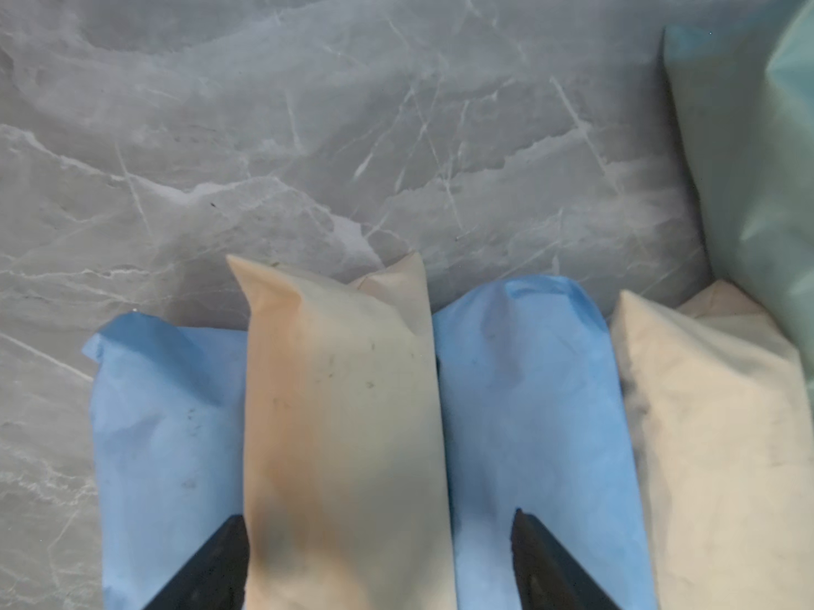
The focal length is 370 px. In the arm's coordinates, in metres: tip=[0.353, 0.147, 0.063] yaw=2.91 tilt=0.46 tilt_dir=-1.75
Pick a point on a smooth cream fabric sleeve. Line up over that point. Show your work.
Smooth cream fabric sleeve: at (351, 586)
Where the gripper would land: (386, 538)
Offset right in the picture ≈ -0.009 m
Offset up in the picture ≈ -0.010 m
Picture right, in the arm's axes = (cos(yaw), sin(yaw)) = (cos(2.91), sin(2.91)) = (-0.973, 0.230)
Picture up, in the arm's axes = (-sin(yaw), cos(yaw)) = (-0.230, -0.973)
Move = offset right × picture right + offset up × picture up = -0.009 × (-0.973, 0.230) + (-0.010) × (-0.230, -0.973) = (0.011, 0.008) m
New position = tip + move = (0.353, 0.147) + (0.011, 0.008) = (0.364, 0.155) m
Distance to move = √(0.011² + 0.008²) = 0.014 m
Lined up before the move (within 0.02 m)? 0.014 < 0.02, so yes
